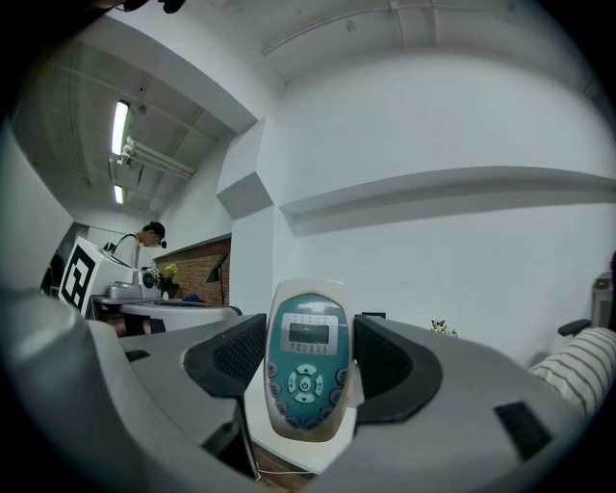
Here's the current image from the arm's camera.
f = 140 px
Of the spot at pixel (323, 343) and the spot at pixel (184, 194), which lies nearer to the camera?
the spot at pixel (323, 343)
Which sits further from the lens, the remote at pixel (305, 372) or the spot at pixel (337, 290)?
the spot at pixel (337, 290)
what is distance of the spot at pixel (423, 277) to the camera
558 mm
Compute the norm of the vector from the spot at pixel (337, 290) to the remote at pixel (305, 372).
55 mm
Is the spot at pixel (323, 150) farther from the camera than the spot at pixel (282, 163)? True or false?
false
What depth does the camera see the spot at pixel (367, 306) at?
656 mm
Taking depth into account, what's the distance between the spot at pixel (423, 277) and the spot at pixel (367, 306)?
301 mm
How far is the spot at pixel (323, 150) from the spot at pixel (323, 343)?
889 mm
